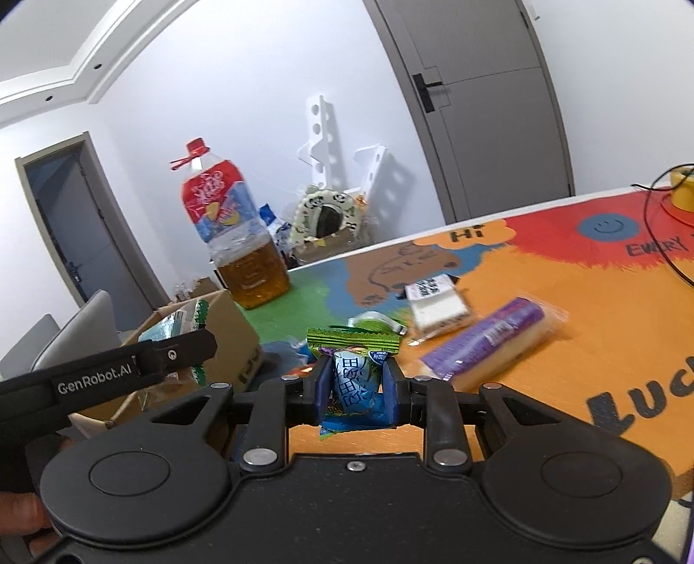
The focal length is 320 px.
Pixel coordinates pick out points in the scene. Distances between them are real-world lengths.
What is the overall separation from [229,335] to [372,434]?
0.592 ft

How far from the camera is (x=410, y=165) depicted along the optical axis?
176.0 cm

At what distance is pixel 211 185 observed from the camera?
0.44m

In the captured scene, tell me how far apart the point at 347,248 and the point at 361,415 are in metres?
1.67

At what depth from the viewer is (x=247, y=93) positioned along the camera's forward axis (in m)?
1.68

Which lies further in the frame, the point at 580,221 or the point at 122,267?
the point at 122,267

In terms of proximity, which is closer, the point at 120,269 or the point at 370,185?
the point at 370,185

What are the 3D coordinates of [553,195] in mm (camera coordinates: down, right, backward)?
(-551, 1190, -1639)

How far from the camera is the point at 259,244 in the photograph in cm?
49.1

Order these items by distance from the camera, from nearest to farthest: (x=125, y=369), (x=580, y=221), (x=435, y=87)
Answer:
(x=125, y=369) < (x=580, y=221) < (x=435, y=87)

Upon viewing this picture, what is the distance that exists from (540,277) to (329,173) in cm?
164.4

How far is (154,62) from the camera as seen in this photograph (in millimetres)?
1612

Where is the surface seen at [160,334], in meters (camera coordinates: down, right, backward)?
(0.030, -0.121, -0.173)

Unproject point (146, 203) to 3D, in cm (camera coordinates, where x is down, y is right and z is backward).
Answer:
(-69.8, -176.5, -226.4)

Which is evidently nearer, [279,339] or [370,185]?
[279,339]

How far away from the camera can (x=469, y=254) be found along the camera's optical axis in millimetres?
415

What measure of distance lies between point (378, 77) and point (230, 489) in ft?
6.27

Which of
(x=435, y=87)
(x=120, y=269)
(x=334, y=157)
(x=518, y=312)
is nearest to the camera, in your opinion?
(x=518, y=312)

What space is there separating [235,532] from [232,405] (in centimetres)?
5.3

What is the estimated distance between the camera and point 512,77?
135.5 centimetres

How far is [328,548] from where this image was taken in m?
0.04

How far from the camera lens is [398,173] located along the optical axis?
1.80 metres

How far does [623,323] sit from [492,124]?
1.70m
